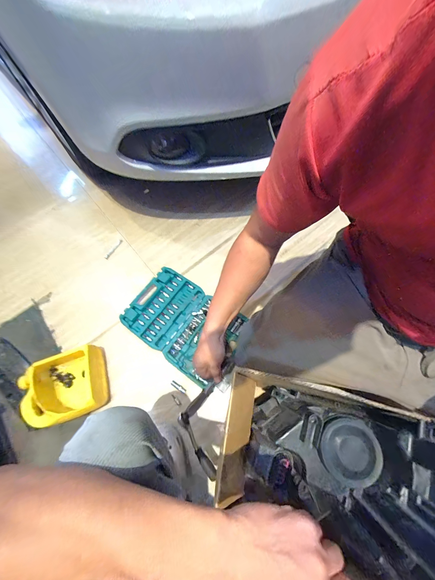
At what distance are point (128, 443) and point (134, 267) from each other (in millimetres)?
668

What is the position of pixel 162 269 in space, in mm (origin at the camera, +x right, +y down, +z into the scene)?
(-198, -74, 799)

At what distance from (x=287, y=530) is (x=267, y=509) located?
0.022 metres

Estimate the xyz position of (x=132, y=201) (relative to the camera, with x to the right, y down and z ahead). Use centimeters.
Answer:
(-38.4, -40.1, 100.4)

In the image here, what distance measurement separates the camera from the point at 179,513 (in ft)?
0.648

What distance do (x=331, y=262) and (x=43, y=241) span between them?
3.281 feet

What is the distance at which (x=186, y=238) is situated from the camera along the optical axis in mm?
890

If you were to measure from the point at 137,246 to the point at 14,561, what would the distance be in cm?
81.9

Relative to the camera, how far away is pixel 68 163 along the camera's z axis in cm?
110.2

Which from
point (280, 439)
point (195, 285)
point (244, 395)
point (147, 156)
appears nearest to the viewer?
point (280, 439)

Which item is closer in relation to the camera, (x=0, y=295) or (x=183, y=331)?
(x=183, y=331)

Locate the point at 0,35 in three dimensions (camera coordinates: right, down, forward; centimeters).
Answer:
(-47.0, -55.1, 48.1)

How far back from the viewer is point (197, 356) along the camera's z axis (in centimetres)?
48.3

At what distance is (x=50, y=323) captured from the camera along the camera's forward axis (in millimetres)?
786

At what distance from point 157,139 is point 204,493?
3.210 ft

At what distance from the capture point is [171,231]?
907mm

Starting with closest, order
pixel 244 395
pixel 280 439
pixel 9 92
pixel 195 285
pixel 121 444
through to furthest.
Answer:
pixel 121 444, pixel 280 439, pixel 244 395, pixel 195 285, pixel 9 92

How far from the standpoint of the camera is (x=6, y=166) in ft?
3.665

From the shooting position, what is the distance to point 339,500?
303mm

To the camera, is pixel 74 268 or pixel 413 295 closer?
pixel 413 295

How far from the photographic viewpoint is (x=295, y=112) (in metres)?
0.216

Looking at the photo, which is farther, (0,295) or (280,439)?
(0,295)

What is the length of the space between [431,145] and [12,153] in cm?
154.1
